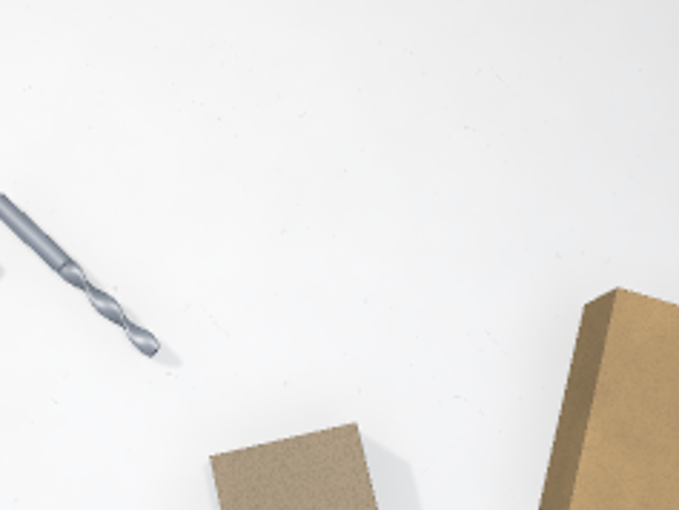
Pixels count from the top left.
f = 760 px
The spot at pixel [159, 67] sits 19.1 inches from the camera.
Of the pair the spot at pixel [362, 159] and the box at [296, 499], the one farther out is the spot at pixel [362, 159].
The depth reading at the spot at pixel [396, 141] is 19.3 inches.
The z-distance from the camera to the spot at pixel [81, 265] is 17.4 inches.
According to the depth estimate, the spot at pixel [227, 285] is 17.7 inches from the camera.
